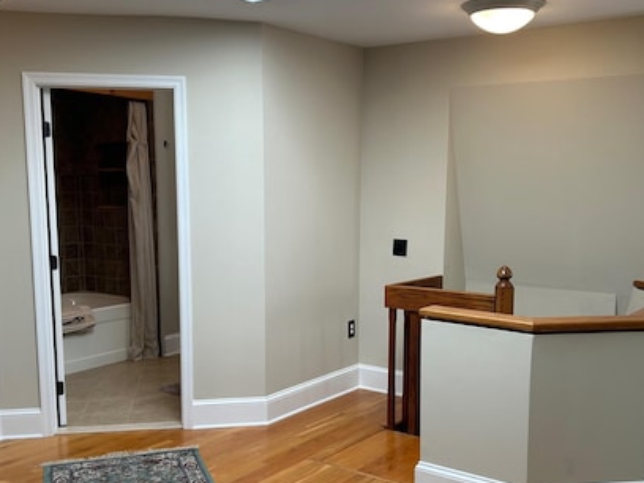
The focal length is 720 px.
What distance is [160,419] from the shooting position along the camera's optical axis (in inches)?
178

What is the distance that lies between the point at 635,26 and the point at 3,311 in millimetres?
3926

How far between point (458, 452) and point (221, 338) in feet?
5.62

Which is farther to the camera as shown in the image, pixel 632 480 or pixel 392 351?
pixel 392 351

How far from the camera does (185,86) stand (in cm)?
424

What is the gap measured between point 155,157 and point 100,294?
1435mm

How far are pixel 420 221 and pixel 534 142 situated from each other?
95 cm

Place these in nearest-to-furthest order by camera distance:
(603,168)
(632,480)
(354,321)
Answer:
(632,480) → (603,168) → (354,321)

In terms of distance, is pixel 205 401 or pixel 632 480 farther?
pixel 205 401

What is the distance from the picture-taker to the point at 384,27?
4.39 meters

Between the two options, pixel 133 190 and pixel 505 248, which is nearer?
pixel 505 248

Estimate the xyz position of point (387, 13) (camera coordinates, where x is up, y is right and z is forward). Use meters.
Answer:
(1.23, 0.36, 3.99)

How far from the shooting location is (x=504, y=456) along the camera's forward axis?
10.3 ft

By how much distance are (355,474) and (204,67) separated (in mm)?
2454

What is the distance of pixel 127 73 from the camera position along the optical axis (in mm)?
4162

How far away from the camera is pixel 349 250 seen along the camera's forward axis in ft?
16.9

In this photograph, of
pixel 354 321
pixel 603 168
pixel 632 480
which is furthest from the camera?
pixel 354 321

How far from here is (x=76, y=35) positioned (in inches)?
162

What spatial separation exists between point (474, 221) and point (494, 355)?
1.81 meters

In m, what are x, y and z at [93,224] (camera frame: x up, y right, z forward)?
(0.15, -2.17, 6.86)

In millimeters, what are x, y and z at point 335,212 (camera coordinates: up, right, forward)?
(199, 94, 4994)

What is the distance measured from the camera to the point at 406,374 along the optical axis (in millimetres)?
4261

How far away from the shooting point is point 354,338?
5240 mm
